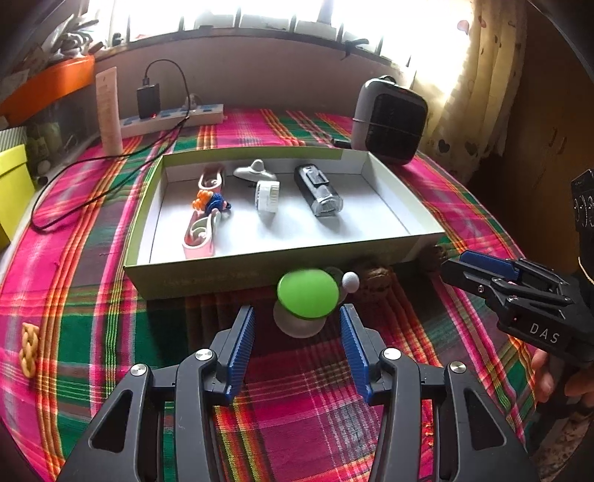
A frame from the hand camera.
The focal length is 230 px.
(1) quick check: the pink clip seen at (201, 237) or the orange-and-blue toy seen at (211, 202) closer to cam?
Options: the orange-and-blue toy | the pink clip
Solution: the pink clip
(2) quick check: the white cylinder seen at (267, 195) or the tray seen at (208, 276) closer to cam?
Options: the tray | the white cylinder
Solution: the tray
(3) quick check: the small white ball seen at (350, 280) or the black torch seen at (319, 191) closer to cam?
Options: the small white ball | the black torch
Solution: the small white ball
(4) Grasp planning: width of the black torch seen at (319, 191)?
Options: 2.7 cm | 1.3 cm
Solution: 2.7 cm
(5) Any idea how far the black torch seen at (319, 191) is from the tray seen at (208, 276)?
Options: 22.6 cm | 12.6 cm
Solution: 12.6 cm
